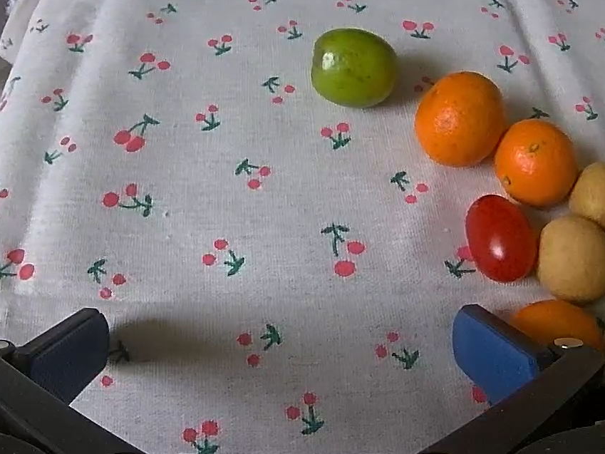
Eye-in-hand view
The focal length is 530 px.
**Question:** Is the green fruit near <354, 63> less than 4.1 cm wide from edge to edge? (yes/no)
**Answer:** yes

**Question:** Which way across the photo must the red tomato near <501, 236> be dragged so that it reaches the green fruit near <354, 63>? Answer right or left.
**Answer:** left

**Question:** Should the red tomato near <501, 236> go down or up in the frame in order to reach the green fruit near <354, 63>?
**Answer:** up

